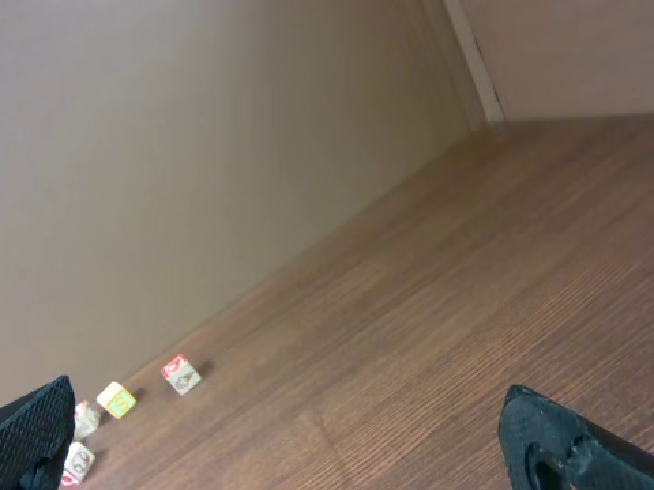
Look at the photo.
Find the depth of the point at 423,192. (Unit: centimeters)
Around 62.8cm.

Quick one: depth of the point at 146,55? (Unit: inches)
Around 20.3in.

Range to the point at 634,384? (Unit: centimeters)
Around 26.9cm.

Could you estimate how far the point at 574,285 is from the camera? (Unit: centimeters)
Around 35.4cm.

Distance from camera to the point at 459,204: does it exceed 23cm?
Yes.

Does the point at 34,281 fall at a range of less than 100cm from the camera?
Yes.

